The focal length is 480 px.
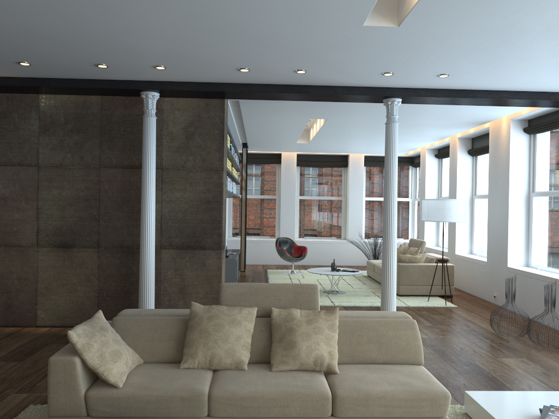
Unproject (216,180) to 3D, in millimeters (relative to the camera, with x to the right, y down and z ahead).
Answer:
(-787, -361, 6099)

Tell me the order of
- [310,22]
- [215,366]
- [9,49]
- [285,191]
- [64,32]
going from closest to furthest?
[215,366], [310,22], [64,32], [9,49], [285,191]

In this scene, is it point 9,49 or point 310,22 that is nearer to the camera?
point 310,22

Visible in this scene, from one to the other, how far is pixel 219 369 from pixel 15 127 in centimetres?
439

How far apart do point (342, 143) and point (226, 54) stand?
21.4 ft

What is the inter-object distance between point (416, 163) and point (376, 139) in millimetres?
3150

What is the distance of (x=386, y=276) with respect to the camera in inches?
232

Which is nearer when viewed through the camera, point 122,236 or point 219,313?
point 219,313

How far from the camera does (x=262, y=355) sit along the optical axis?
3.59 m

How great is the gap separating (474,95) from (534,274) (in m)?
2.86

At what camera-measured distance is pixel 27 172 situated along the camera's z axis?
236 inches

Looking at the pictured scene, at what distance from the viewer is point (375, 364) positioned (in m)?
3.61

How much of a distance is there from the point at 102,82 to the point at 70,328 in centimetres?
304

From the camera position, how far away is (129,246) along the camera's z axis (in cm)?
606

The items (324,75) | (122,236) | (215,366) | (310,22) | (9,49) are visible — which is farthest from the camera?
(122,236)

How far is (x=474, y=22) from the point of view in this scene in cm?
372

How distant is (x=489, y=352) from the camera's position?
17.4 ft

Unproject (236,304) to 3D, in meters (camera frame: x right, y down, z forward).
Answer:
(-0.34, 0.74, 3.76)

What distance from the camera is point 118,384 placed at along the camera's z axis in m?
3.07

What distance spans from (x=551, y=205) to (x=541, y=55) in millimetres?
3317

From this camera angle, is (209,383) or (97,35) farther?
(97,35)

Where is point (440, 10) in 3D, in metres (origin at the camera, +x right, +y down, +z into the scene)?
(1.16, -1.44, 3.49)

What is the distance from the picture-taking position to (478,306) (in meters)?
7.80
